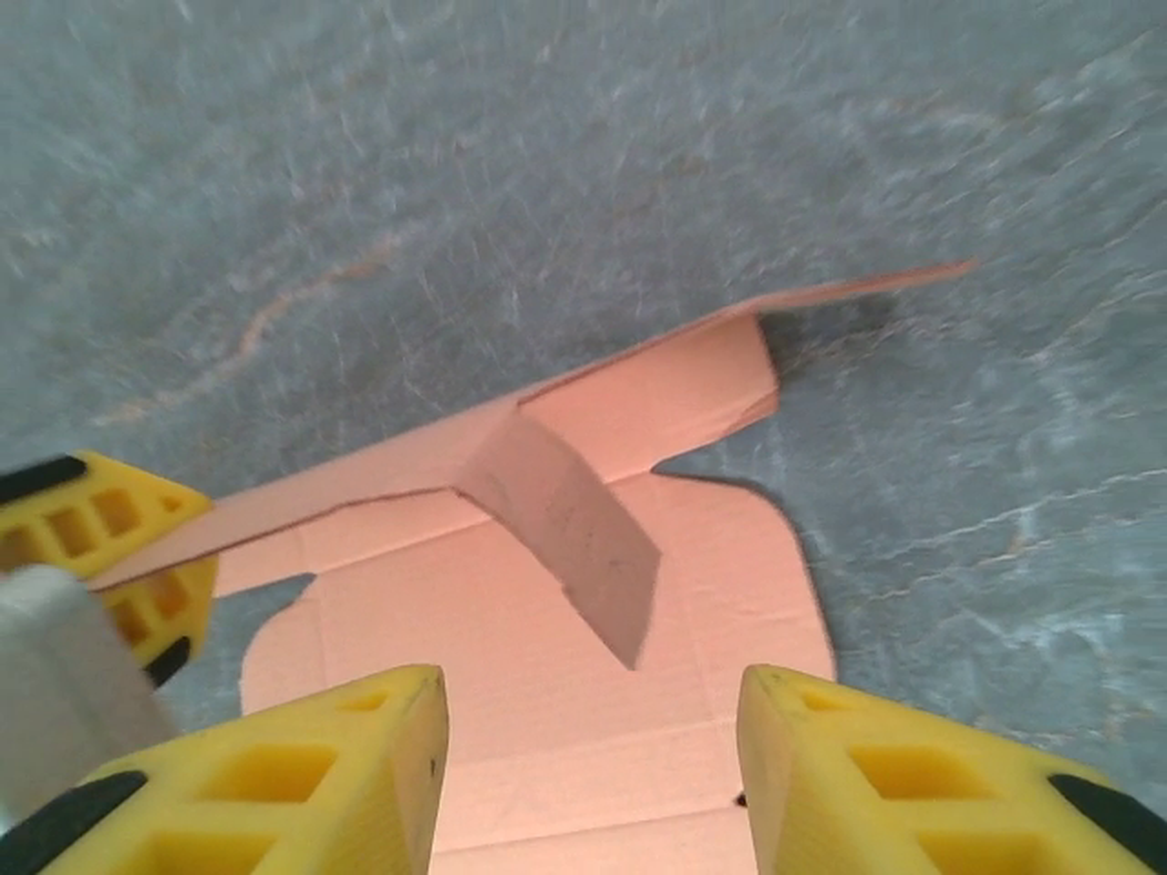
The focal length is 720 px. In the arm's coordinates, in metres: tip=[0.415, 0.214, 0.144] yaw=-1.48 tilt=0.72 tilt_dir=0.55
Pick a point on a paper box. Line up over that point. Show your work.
Paper box: at (730, 566)
Going straight down, the gripper lands at: (753, 621)
Error right in the image ≈ -0.006 m
Error up in the image ≈ 0.017 m
Image right, in the arm's axes = (cos(yaw), sin(yaw)) = (cos(-1.48), sin(-1.48)) = (0.091, -0.996)
Image up, in the arm's axes = (-sin(yaw), cos(yaw)) = (0.996, 0.091)
Move = error right × image right + error up × image up = -0.006 × (0.091, -0.996) + 0.017 × (0.996, 0.091) = (0.016, 0.008) m
Target = tip + move = (0.415, 0.214) + (0.016, 0.008) = (0.431, 0.222) m
Distance to move = √(0.016² + 0.008²) = 0.018 m
Lined up before moving (within 0.02 m)? 0.018 < 0.02, so yes
